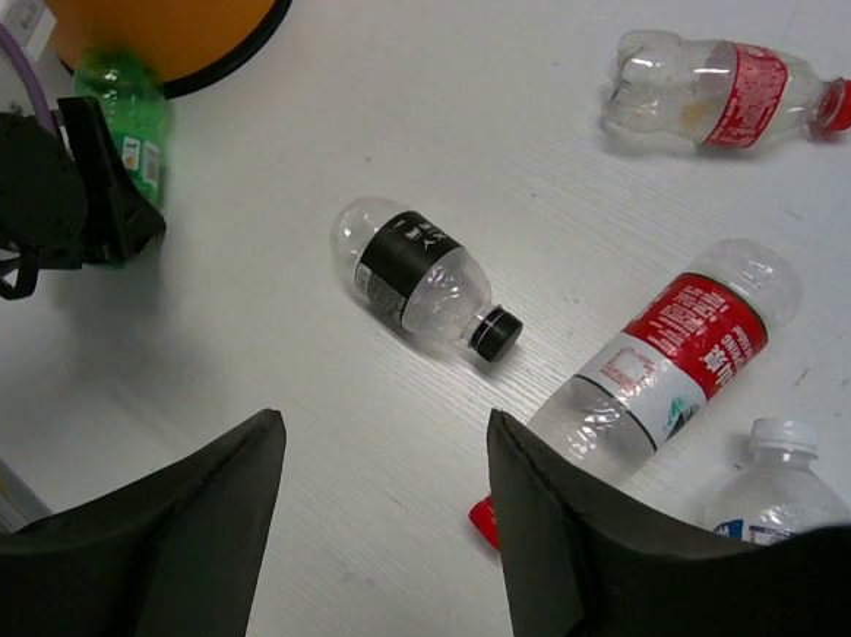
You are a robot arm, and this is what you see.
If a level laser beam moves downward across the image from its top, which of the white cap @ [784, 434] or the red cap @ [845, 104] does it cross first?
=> the red cap
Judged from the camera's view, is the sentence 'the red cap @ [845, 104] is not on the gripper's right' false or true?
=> false
